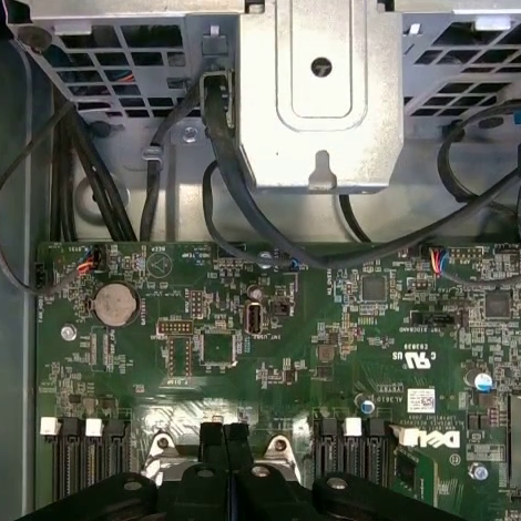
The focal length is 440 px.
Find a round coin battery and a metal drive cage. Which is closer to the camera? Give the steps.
Round coin battery: pixel (115, 303), depth ≈ 20.6 cm
Metal drive cage: pixel (319, 90), depth ≈ 12.9 cm
Compare the depths: 12.9 < 20.6
Closer to the camera: metal drive cage
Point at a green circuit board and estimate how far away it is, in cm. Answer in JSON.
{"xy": [214, 334], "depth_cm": 21.1}
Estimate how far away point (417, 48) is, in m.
0.150
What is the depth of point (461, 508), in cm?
20.4
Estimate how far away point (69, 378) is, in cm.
21.3
